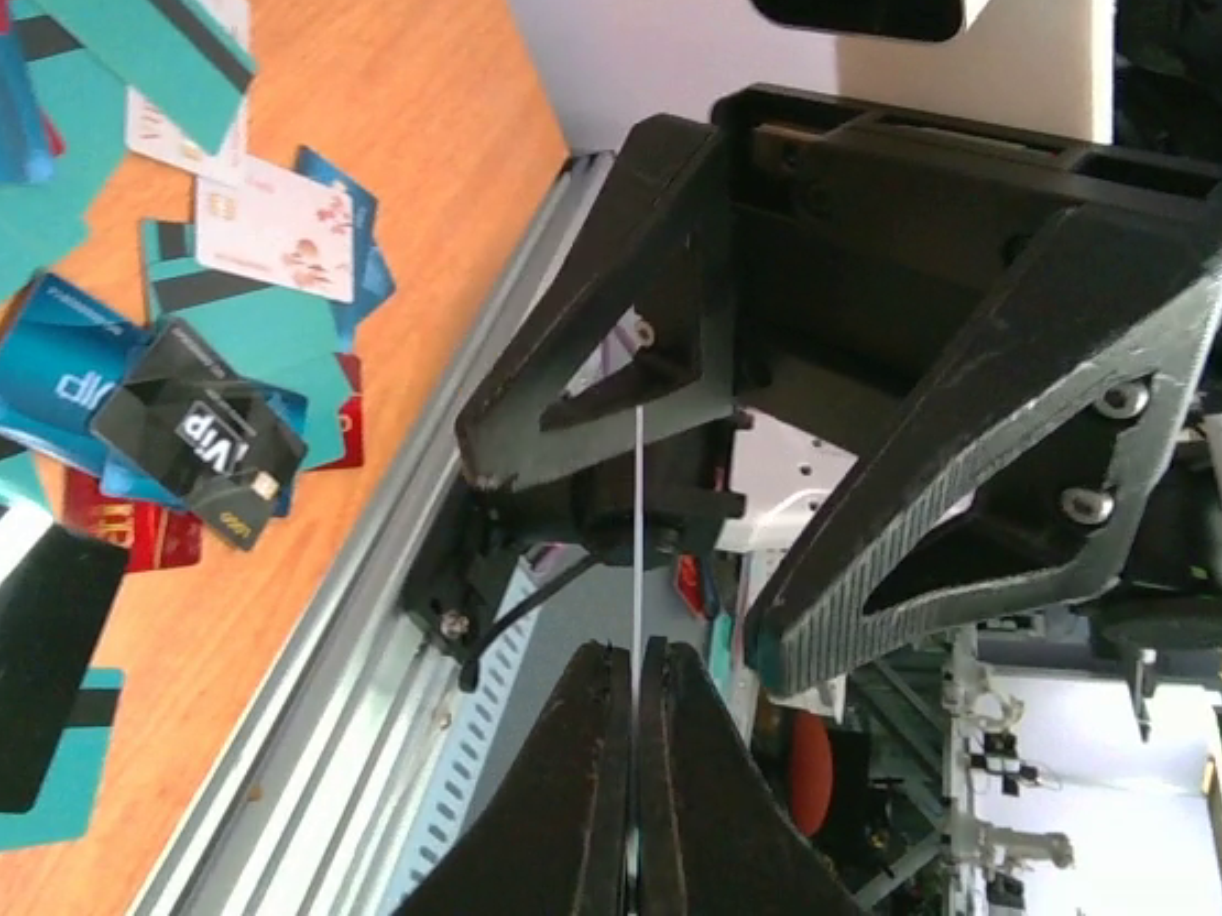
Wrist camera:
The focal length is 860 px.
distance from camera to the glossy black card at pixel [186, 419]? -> The z-distance from the camera to the glossy black card at pixel [186, 419] is 32.3 cm.
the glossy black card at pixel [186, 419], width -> Edge to edge, the glossy black card at pixel [186, 419] spans 5.3 cm.
